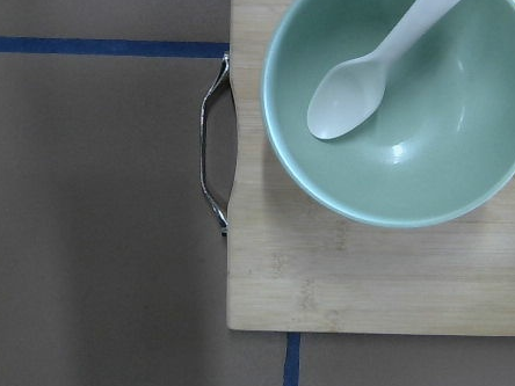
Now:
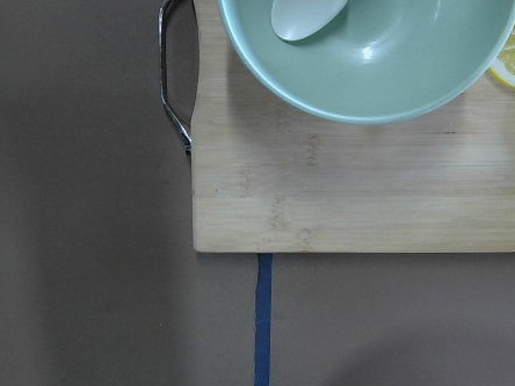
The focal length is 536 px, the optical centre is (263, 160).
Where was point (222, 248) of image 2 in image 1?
[254, 327]
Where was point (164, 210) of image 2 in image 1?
[199, 287]
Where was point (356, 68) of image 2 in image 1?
[383, 169]
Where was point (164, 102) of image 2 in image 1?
[203, 186]
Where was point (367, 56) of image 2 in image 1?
[394, 157]
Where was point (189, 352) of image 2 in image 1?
out of view
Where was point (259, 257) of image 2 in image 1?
[288, 336]
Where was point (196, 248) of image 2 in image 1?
[229, 326]
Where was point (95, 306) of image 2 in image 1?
[131, 378]
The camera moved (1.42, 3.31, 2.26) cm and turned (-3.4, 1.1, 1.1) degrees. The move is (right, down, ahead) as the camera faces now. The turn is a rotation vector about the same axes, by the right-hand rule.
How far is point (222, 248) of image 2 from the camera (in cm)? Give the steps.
In image 1: (254, 327)
Lens distortion: small
Corrected for the turn = (254, 327) rotated by (3.4, -1.1, -1.1) degrees = (247, 293)
Parallax in y = 293 - 248 = 45 px
Pixels from centre = 293 - 160 = 133 px
Depth = (focal length × move down - pixels from centre × move ahead) / parallax = (536 × 3.31 - 133 × 2.26) / 45 = (1774.16 - 300.58) / 45 = 1473.58 / 45 = 32.7 cm
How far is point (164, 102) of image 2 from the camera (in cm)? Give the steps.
In image 1: (203, 186)
Lens distortion: small
Corrected for the turn = (203, 186) rotated by (3.4, -1.1, -1.1) degrees = (193, 155)
Parallax in y = 155 - 102 = 53 px
Pixels from centre = 155 - 160 = -5 px
Depth = (focal length × move down - pixels from centre × move ahead) / parallax = (536 × 3.31 - (-5) × 2.26) / 53 = (1774.16 - (-11.3)) / 53 = 1785.46 / 53 = 33.7 cm
